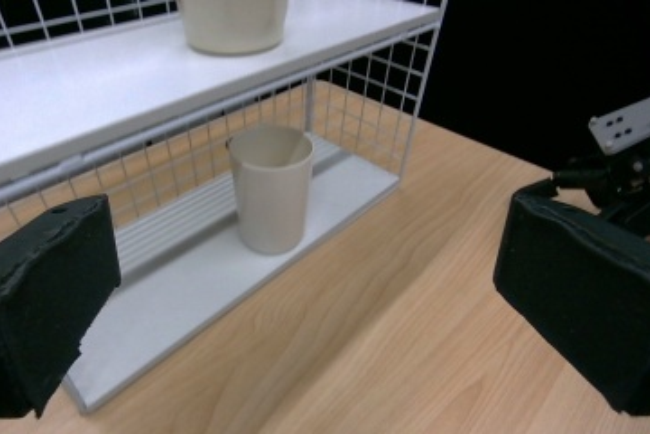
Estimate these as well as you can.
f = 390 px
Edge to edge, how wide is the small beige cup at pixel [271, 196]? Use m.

It measures about 0.061 m.

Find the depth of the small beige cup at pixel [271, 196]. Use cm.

32.2 cm or so.

